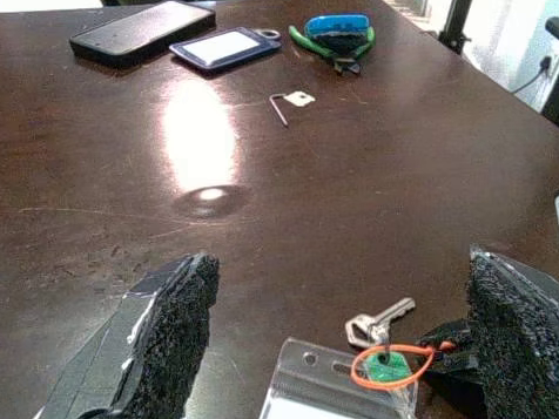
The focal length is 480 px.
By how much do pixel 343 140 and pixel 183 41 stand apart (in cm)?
24.6

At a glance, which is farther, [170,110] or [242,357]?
[170,110]

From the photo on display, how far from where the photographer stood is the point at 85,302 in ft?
0.863

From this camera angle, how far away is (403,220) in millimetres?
325

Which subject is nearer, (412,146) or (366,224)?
(366,224)

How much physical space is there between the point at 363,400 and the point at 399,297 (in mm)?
70

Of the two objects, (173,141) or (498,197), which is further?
(173,141)

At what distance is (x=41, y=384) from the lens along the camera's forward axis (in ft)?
0.737

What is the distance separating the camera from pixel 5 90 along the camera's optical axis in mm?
451

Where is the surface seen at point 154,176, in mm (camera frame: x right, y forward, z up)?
(-92, 354, 25)

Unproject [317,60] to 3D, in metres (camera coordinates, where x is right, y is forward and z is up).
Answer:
(0.042, 0.526, 0.165)

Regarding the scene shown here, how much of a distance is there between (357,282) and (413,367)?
0.199ft

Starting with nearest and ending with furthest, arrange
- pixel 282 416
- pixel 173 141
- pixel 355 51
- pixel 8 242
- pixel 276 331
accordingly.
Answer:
pixel 282 416 → pixel 276 331 → pixel 8 242 → pixel 173 141 → pixel 355 51

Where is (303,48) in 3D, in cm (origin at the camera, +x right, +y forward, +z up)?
(2.8, 55.0, 18.6)

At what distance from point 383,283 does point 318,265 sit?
39mm

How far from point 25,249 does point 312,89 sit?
29.8 cm

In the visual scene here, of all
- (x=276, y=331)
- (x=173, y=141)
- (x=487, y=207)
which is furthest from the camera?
(x=173, y=141)

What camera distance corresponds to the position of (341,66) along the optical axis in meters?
0.504

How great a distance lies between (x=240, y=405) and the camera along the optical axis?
218 millimetres

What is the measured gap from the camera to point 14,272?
0.279m

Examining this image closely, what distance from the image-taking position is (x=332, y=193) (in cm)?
34.6

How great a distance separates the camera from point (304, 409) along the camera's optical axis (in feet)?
0.711

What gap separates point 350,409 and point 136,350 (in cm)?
16.7
